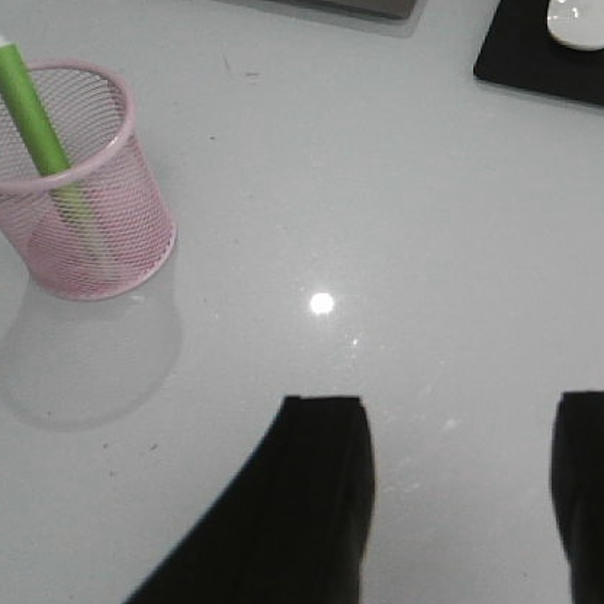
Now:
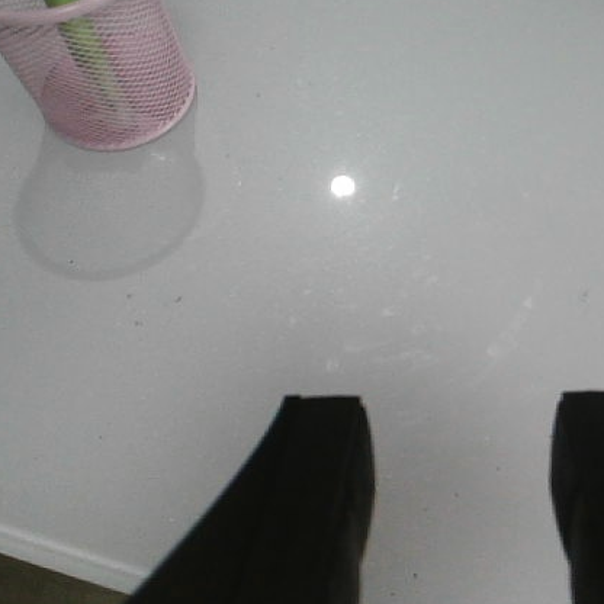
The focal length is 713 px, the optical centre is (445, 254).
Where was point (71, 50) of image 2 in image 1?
[60, 212]
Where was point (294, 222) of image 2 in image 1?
[269, 363]
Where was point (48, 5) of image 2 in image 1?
[41, 173]
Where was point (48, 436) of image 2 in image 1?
[19, 596]
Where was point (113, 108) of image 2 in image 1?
[97, 261]
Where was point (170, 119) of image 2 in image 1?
[151, 268]
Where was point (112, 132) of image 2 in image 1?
[94, 283]
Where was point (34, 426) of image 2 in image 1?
[5, 586]
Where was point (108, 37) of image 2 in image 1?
[95, 198]
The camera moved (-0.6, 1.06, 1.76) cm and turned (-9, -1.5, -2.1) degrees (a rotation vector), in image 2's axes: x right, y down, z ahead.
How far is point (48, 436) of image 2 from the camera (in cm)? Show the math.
In image 1: (19, 596)
Lens distortion: small
With the camera's turn undone = (19, 596) rotated by (9, 1.5, 2.1) degrees = (58, 449)
Parallax in y = 449 − 436 = 13 px
Pixels from centre = 449 − 254 = 195 px
Depth = (focal length × move down − pixels from centre × move ahead) / parallax = (713 × 1.06 − 195 × 1.76) / 13 = (755.78 − 343.2) / 13 = 412.58 / 13 = 31.7 cm
